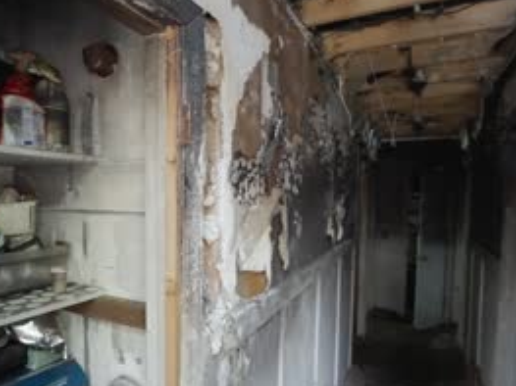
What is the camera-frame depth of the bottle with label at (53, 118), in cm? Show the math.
Opposite edges: (47, 78), (59, 150)
Physical size across the view ≈ 19.9 cm
Size in the image = √((59 - 47)² + (150 - 78)²) = 73 px
Focal length ≈ 370 px
Distance = focal length · physical size / size in the image = 370 · 19.9 / 73 = 100.9 cm
